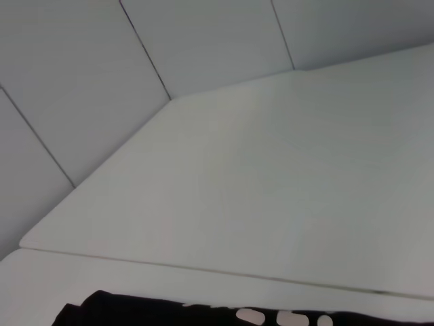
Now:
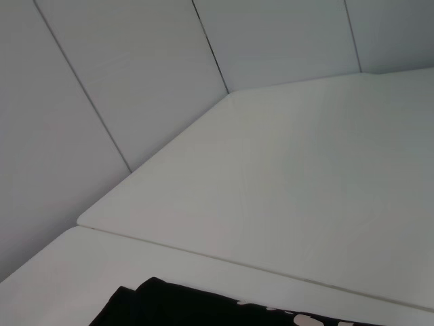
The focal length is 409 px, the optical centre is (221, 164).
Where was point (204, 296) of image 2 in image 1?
[150, 303]
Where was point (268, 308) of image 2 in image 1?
[212, 307]
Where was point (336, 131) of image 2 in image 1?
[273, 128]
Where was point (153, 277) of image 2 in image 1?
[99, 290]
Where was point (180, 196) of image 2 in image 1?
[125, 206]
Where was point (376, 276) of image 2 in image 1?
[312, 262]
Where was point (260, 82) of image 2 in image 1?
[201, 86]
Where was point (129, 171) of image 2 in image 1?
[73, 186]
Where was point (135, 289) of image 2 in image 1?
[80, 304]
